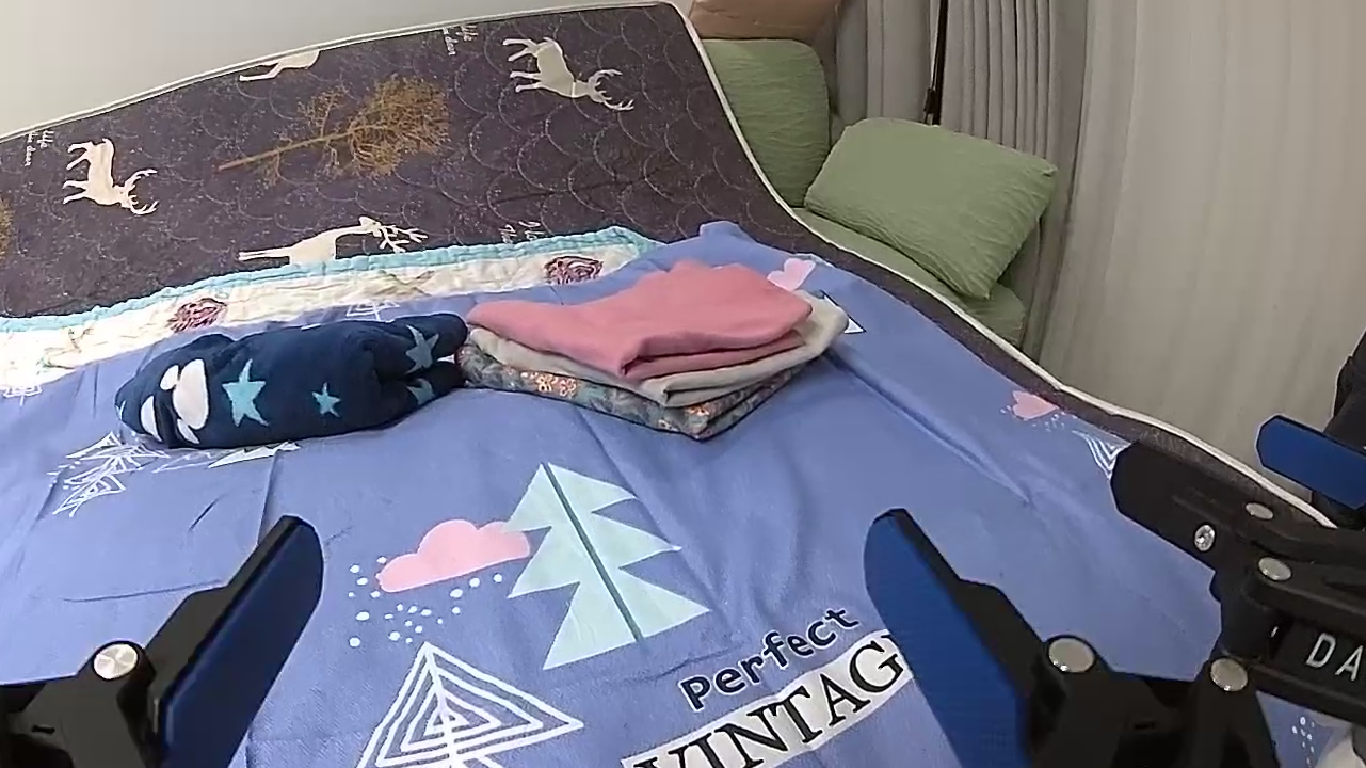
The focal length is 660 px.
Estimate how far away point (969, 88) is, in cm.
116.1
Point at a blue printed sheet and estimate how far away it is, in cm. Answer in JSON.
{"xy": [596, 724], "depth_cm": 25.4}
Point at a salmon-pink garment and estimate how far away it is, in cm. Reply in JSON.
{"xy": [739, 320], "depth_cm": 50.5}
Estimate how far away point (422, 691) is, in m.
0.268
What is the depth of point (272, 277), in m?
0.887
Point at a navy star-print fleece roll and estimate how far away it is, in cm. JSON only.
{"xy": [336, 378], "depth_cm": 49.0}
